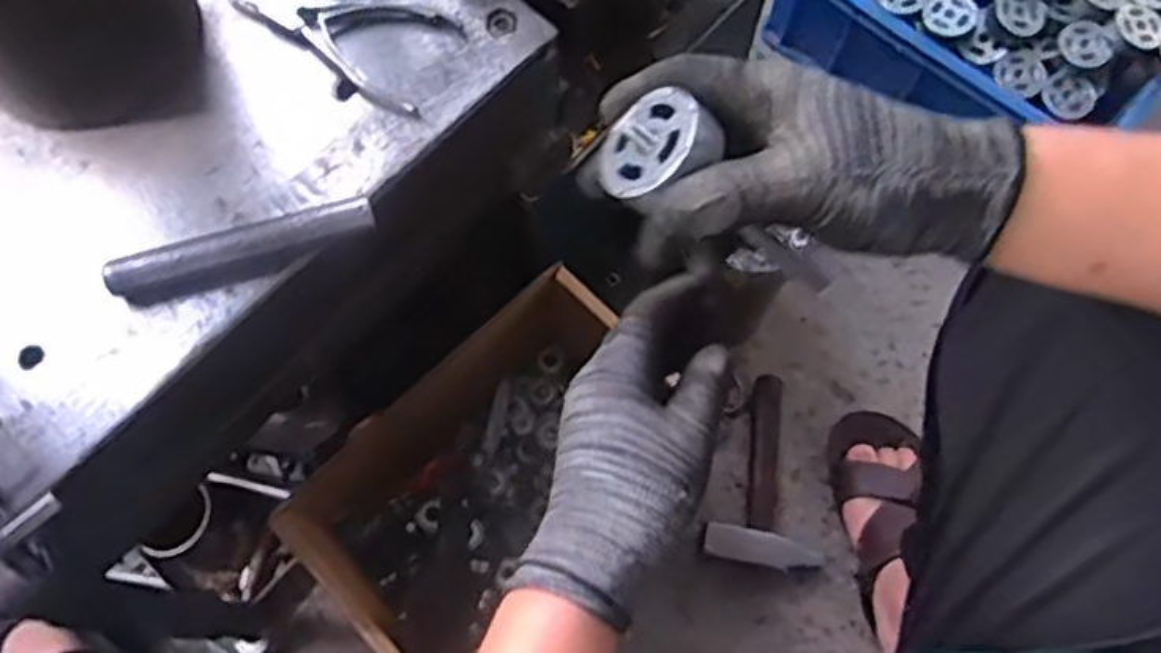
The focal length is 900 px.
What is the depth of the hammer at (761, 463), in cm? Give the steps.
Opposite edges: (761, 374), (807, 568)
True span across the line of sight ≈ 19.7 cm
Span in the image = √((807 − 761)² + (568 − 374)²) = 199 px
Depth = focal length × true span / span in the image = 900 × 19.7 / 199 = 89.1 cm
